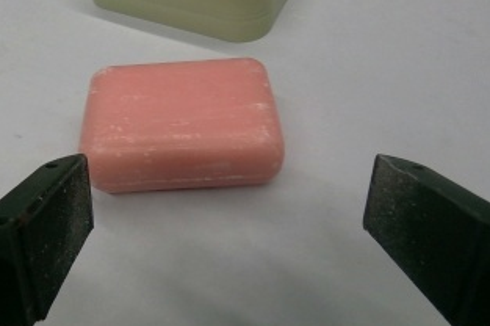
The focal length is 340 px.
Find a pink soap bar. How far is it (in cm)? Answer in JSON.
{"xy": [182, 127], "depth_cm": 12.6}
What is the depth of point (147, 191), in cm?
14.5
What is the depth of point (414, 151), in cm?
15.2
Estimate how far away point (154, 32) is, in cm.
20.6
